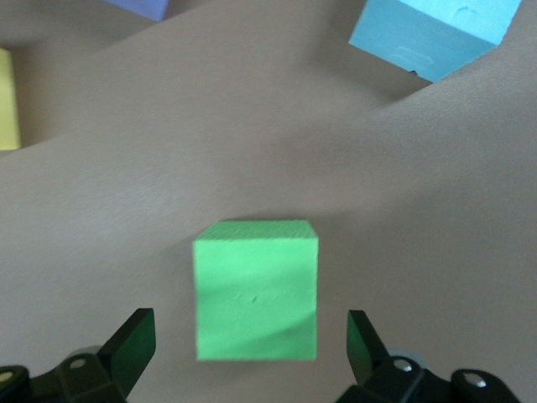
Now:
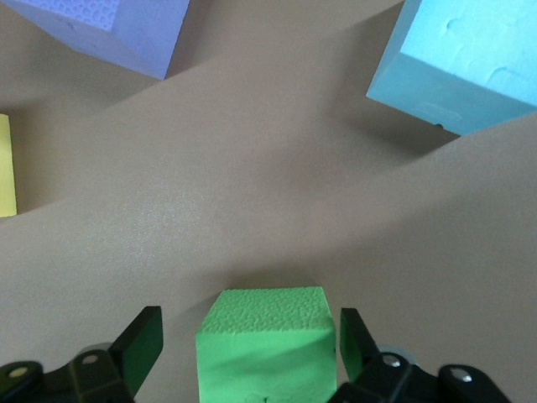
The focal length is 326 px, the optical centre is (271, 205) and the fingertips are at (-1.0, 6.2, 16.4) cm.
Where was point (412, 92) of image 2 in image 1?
[389, 36]
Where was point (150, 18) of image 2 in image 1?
out of view
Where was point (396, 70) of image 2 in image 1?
[375, 12]
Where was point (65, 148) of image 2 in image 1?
[66, 85]
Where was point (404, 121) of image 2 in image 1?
[382, 69]
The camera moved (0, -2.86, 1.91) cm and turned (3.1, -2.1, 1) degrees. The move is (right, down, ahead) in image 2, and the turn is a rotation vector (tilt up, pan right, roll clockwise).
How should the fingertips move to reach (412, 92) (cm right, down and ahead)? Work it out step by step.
Match in image 1: (389, 36)
Lens distortion: small
Corrected for the turn = (389, 36) rotated by (-3.1, 2.1, -1) degrees = (397, 54)
Disparity in y = 54 - 92 = -38 px
Pixels from centre = 54 - 205 = -151 px
Depth = (focal length × move down - pixels from centre × move ahead) / disparity = (326 × (-2.86) - (-151) × 1.91) / (-38) = (-932.36 - (-288.41)) / (-38) = -643.95 / (-38) = 16.9 cm
Right of the camera = (x - centre x) × depth / focal length = (412 - 271) × 16.9 / 326 = 7.3 cm
Down from the camera = (y - centre y) × depth / focal length = (92 - 205) × 16.9 / 326 = -5.9 cm
From the fingertips = (right, down, depth) - fingertips = (7.3, -5.9, 16.9) - (-1.0, 6.2, 16.4) = (8.3, -12.1, 0.5) cm
Between the fingers? no
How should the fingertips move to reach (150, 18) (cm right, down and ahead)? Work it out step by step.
Match in image 1: out of view, so can't triangulate
Depth ≈ 15.9 cm
Right of the camera = (x - centre x) × depth / focal length = (150 - 271) × 15.9 / 326 = -5.9 cm
Down from the camera = (y - centre y) × depth / focal length = (18 - 205) × 15.9 / 326 = -9.1 cm
From the fingertips = (right, down, depth) - fingertips = (-5.9, -9.1, 15.9) - (-1.0, 6.2, 16.4) = (-4.9, -15.3, -0.5) cm
Between the fingers? no
